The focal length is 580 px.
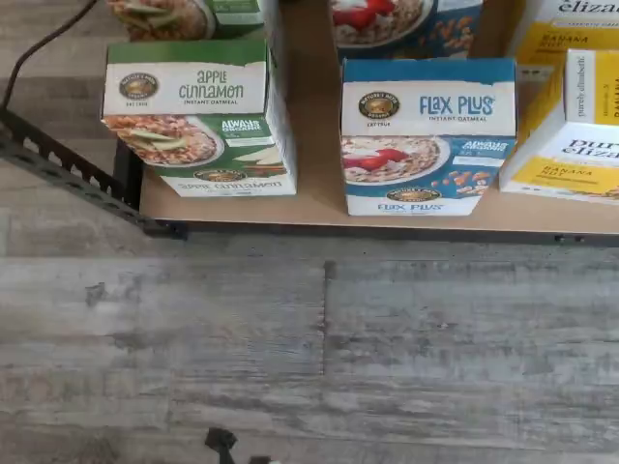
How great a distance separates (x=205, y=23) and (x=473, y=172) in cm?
26.1

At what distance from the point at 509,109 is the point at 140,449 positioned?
54.4 centimetres

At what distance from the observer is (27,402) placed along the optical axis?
0.70 metres

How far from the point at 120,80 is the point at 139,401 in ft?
1.30

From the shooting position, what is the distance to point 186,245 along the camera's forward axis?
2.343ft

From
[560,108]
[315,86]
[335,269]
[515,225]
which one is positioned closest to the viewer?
[560,108]

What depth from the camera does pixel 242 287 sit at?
0.70 m

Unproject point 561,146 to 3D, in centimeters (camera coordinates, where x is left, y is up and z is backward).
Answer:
(-19.0, 7.5, -45.7)

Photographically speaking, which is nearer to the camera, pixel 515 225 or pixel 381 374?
pixel 515 225

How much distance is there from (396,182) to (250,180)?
0.15 m

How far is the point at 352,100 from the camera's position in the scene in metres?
0.43

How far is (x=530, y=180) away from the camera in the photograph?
0.55 metres

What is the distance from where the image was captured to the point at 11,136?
41.5 cm

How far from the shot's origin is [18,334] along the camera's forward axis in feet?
2.35

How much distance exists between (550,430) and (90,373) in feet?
1.74

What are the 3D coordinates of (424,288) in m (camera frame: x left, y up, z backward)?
(-0.124, -0.053, -0.677)

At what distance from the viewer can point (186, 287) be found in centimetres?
70.5

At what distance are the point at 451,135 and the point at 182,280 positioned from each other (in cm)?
40.9

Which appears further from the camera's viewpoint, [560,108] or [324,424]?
[324,424]

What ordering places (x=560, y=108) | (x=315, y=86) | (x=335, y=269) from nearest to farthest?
(x=560, y=108) → (x=315, y=86) → (x=335, y=269)

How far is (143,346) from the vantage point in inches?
27.45

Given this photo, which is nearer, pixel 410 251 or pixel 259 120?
pixel 259 120

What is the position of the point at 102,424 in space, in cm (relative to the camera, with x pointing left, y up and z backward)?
(25.3, -21.3, -68.7)
